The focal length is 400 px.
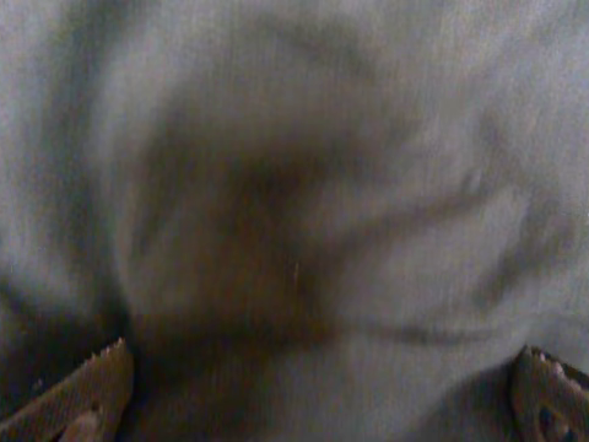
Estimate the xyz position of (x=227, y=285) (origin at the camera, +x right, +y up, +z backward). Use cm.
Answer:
(-1.6, -1.6, -10.1)

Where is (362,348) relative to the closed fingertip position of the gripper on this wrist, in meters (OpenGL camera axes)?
(0.011, 0.002, -0.003)

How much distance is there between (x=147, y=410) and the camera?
10.2cm

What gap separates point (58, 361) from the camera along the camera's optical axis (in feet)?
0.340

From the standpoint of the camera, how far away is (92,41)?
0.107m

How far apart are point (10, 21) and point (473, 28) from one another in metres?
0.120

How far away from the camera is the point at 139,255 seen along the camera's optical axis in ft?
0.339

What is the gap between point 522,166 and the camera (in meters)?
0.096

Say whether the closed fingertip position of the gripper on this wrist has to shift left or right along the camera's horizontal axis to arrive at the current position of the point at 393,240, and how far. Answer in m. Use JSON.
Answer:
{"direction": "right", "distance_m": 0.019}

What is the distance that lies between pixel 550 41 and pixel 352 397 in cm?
10.3

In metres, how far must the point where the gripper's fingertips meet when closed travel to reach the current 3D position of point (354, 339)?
0.010

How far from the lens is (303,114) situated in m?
0.101

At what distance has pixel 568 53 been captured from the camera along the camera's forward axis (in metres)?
0.096

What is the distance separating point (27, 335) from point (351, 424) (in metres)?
0.084

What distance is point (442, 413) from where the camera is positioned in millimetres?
95

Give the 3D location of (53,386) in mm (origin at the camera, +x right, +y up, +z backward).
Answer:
(-42, -29, -72)

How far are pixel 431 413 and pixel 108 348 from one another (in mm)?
77

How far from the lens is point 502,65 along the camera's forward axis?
9.7 centimetres

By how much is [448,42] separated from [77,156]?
9.9 cm

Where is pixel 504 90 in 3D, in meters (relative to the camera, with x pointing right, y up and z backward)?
(0.053, 0.033, -0.097)

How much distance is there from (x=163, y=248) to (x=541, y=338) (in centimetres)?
9.7
